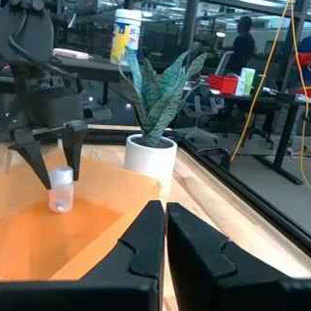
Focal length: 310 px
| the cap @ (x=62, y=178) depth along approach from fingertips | 29.6 cm |
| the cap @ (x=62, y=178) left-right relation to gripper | left |
